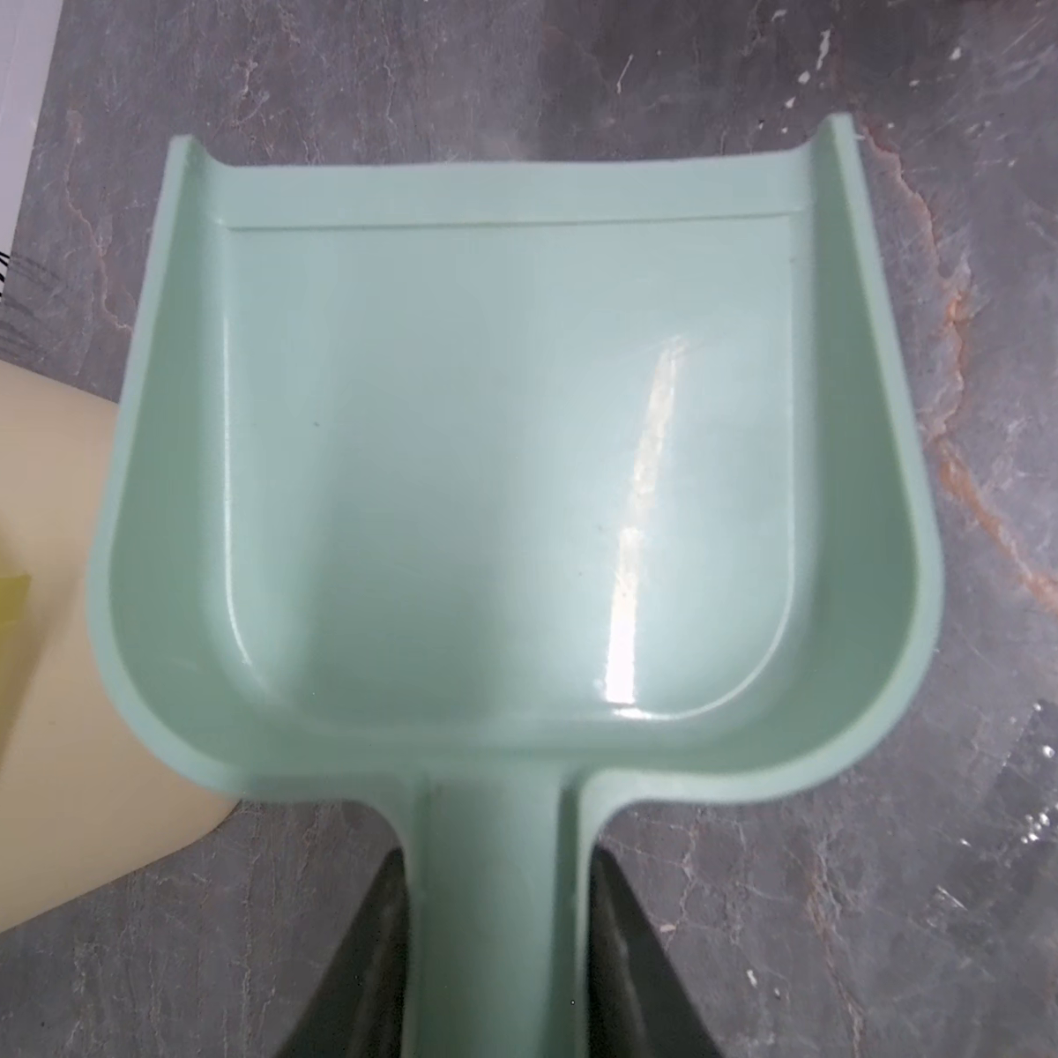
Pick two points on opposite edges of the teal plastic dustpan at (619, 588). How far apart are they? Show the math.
Actual size ~ 13.4 cm
Edges: (89, 607), (941, 578)
Size in the image = sqrt((941 - 89)**2 + (607 - 578)**2) = 852 px
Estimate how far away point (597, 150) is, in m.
0.245
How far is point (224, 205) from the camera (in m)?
0.135
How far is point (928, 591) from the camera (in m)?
0.090
